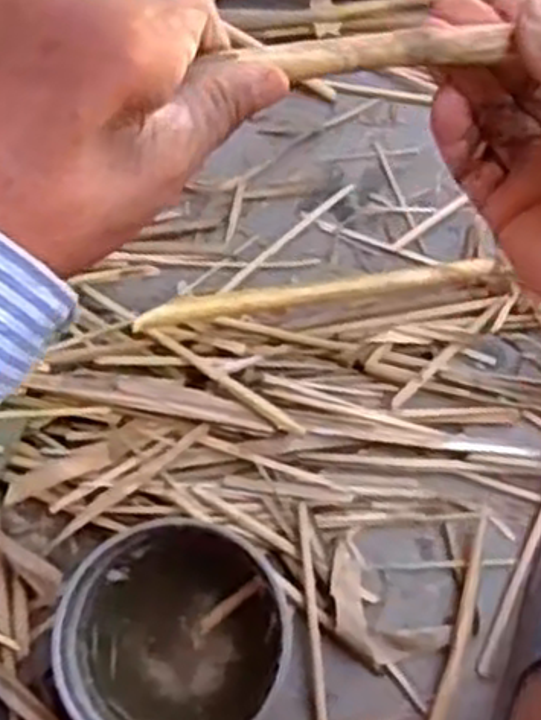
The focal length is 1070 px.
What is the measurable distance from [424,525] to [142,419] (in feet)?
0.758

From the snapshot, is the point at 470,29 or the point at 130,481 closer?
the point at 470,29

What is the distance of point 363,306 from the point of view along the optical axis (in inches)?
33.53

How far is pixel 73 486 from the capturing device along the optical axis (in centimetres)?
83.1

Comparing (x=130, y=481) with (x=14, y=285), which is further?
(x=130, y=481)

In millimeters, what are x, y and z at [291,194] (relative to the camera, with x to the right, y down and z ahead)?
(18, -139, 894)

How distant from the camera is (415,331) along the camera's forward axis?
33.24 inches

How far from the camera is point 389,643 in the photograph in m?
0.818

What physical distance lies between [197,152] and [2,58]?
0.213ft

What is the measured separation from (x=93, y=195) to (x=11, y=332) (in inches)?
1.78

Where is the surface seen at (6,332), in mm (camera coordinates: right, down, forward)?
(-73, -8, 303)

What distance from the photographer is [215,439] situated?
829mm

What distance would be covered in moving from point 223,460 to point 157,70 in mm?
551

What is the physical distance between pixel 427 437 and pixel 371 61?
19.42 inches

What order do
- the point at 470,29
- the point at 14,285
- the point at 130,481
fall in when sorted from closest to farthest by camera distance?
1. the point at 14,285
2. the point at 470,29
3. the point at 130,481

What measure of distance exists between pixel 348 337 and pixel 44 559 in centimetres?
28.9

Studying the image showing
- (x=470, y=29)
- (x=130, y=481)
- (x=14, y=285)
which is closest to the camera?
(x=14, y=285)

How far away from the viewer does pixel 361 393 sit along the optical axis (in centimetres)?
84.7

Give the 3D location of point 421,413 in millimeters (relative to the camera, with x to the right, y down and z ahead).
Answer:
(119, 42, 839)

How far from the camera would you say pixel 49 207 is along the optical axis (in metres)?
0.304

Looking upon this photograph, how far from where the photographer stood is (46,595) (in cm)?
83.6

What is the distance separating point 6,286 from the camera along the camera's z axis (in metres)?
0.300
